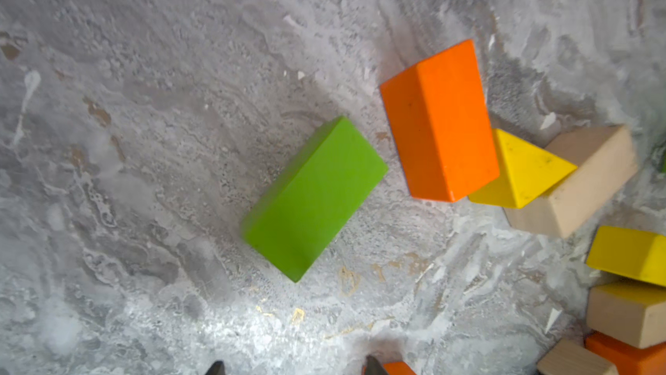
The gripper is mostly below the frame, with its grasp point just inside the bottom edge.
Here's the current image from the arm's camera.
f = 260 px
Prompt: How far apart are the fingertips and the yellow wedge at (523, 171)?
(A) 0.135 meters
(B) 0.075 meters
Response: (A) 0.135 meters

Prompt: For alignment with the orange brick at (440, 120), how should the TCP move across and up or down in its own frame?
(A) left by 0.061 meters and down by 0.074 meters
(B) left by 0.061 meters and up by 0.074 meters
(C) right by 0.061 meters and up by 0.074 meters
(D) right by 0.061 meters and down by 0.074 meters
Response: (C) right by 0.061 meters and up by 0.074 meters

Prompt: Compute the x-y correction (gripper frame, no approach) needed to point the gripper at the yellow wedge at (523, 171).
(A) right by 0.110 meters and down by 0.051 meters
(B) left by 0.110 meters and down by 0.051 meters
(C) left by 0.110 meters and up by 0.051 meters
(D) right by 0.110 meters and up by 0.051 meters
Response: (D) right by 0.110 meters and up by 0.051 meters

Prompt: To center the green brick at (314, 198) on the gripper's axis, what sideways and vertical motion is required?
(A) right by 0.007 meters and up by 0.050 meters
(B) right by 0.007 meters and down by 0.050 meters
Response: (A) right by 0.007 meters and up by 0.050 meters

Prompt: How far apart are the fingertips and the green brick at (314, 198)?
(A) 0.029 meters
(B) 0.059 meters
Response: (B) 0.059 meters

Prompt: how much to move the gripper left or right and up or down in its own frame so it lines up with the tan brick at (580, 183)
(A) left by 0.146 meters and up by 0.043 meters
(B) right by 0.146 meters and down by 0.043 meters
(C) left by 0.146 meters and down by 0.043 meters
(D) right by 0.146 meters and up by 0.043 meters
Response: (D) right by 0.146 meters and up by 0.043 meters

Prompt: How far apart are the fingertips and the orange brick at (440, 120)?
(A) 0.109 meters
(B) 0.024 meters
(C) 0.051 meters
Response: (A) 0.109 meters

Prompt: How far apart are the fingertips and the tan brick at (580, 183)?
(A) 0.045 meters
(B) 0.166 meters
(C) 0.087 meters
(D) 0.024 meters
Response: (B) 0.166 meters

